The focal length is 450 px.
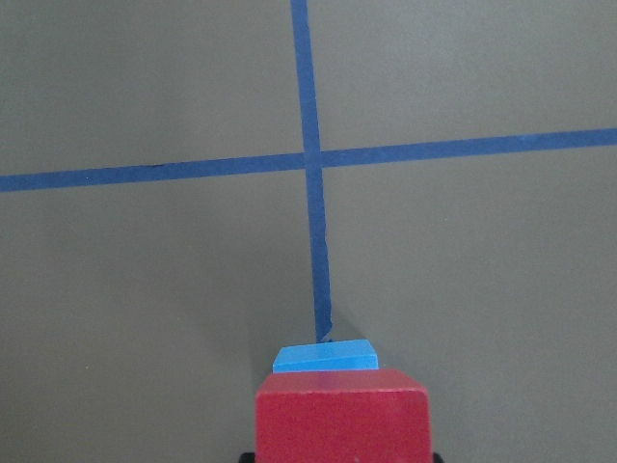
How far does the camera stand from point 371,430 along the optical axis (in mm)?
142

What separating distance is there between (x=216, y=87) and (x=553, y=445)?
286 mm

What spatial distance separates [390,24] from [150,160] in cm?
16.6

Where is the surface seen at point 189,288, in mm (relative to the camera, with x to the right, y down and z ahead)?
(-70, 33, 264)

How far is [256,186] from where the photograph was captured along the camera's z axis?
26.6cm

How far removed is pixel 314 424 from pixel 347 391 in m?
0.015

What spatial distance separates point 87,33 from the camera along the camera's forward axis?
0.903 feet

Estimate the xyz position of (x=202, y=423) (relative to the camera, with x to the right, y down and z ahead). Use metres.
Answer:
(-0.061, 0.110, 0.259)

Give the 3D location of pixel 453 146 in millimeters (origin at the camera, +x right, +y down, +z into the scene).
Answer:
(85, -51, 264)

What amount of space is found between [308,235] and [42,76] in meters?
0.191

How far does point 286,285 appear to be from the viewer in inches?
10.33

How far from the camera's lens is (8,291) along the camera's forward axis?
0.268m

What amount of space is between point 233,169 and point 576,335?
221 millimetres

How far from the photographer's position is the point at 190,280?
26.5 centimetres

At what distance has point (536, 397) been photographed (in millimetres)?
254

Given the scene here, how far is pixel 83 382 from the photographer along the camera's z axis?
0.864 ft

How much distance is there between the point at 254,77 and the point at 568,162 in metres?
0.192

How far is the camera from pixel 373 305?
260mm
